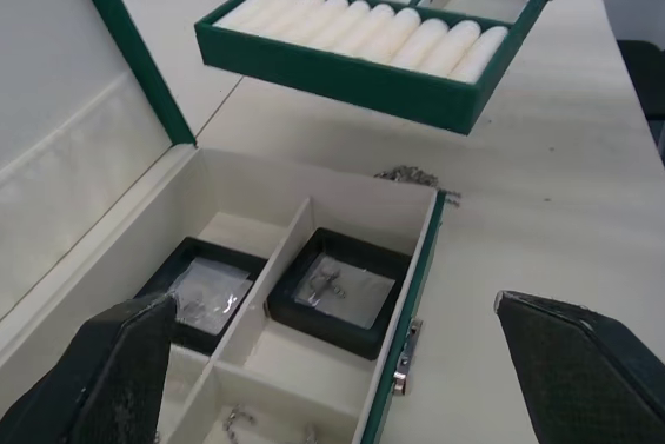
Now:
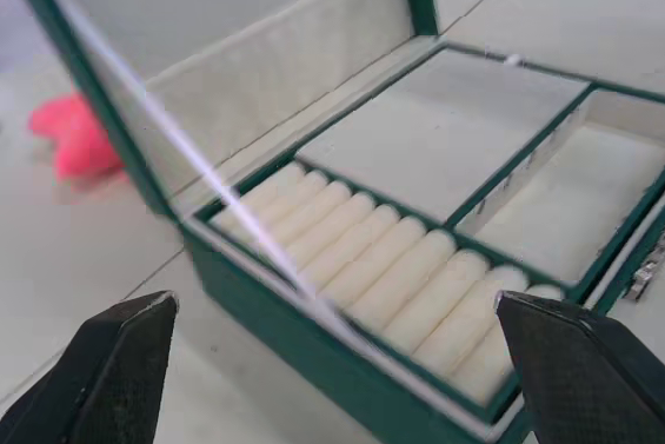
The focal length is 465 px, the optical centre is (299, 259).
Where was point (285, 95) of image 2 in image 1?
[38, 249]
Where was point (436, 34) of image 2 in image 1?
[193, 141]
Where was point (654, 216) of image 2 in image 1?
[404, 308]
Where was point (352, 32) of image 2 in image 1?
[101, 162]
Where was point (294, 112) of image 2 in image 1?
[56, 261]
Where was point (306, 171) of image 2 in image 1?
hidden
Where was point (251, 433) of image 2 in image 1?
out of view
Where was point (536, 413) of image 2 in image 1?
on the gripper
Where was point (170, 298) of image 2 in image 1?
on the gripper
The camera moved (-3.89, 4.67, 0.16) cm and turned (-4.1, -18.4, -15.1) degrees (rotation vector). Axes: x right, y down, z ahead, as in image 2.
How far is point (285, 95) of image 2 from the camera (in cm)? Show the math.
Match in image 1: (38, 249)
Lens distortion: small
Corrected for the turn = (38, 249) rotated by (4.1, 18.4, 15.1) degrees = (221, 176)
Shift in y = 176 - 95 = 81 px
Pixels from centre = 176 - 259 = -83 px
Depth = (focal length * move down - pixels from centre * move ahead) / shift = (465 * 4.67 - (-83) * 0.16) / 81 = (2171.55 - (-13.28)) / 81 = 2184.83 / 81 = 27.0 cm
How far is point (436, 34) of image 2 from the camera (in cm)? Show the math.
Match in image 1: (193, 141)
Lens distortion: small
Corrected for the turn = (193, 141) rotated by (4.1, 18.4, 15.1) degrees = (381, 102)
Shift in y = 102 - 34 = 68 px
Pixels from centre = 102 - 259 = -157 px
Depth = (focal length * move down - pixels from centre * move ahead) / shift = (465 * 4.67 - (-157) * 0.16) / 68 = (2171.55 - (-25.12)) / 68 = 2196.67 / 68 = 32.3 cm
